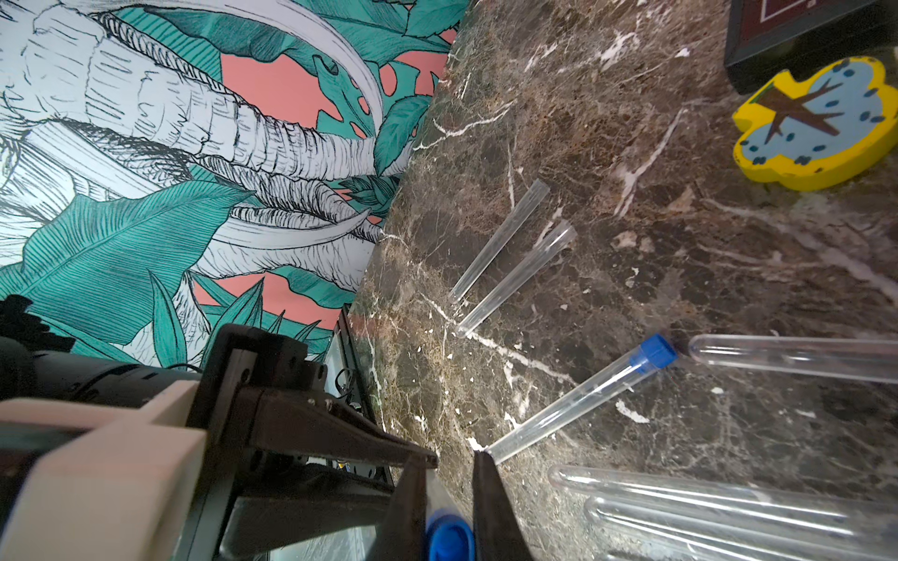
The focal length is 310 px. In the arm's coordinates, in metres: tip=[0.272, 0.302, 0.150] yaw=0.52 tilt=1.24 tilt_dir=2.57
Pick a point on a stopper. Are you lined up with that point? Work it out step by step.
Stopper: pixel (449, 539)
Going straight down, the gripper lands at: (447, 467)
Gap right in the picture ~ 0.006 m
Gap up in the picture ~ -0.015 m
Picture right, in the arm's axes = (cos(yaw), sin(yaw)) = (cos(0.52), sin(0.52)) = (0.868, 0.497)
Picture up, in the arm's axes = (-sin(yaw), cos(yaw)) = (-0.497, 0.868)
Move = gap right * picture right + gap up * picture up = 0.006 * (0.868, 0.497) + (-0.015) * (-0.497, 0.868) = (0.013, -0.010) m
Goal = tip + move = (0.272, 0.302) + (0.013, -0.010) = (0.285, 0.292) m
Length of the move = sqrt(0.013**2 + (-0.010)**2) = 0.016 m
Lined up (within 0.02 m)? 0.016 < 0.02, so yes
